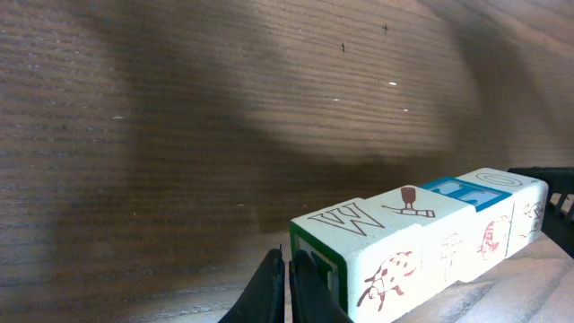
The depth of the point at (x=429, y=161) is eighteen centimetres.
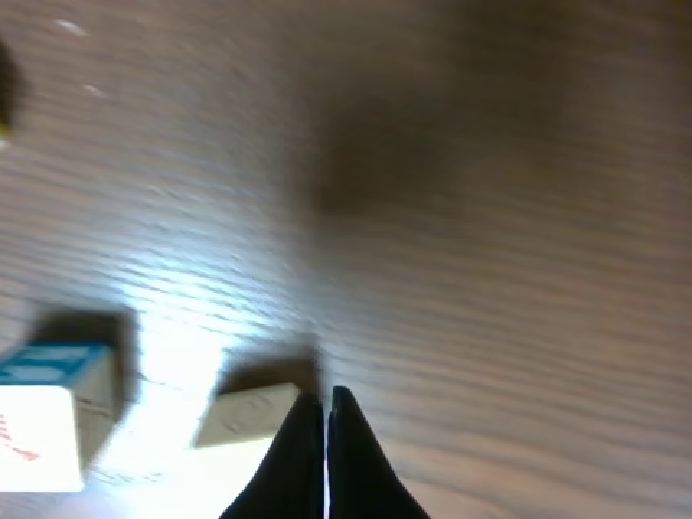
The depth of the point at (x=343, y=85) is thirteen centimetres.
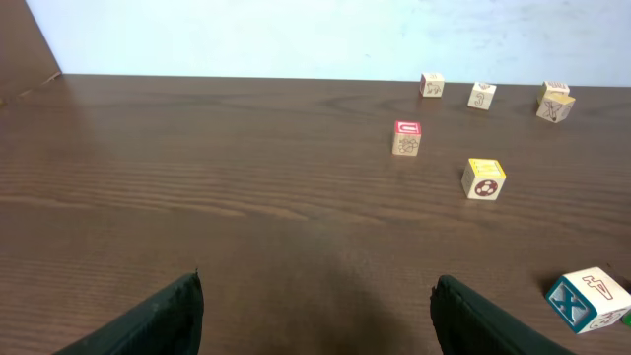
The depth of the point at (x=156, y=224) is thirty centimetres.
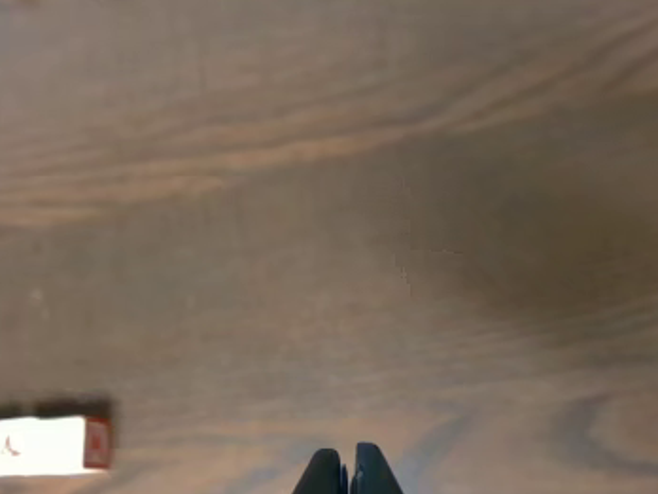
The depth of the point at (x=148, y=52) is forty-nine centimetres.
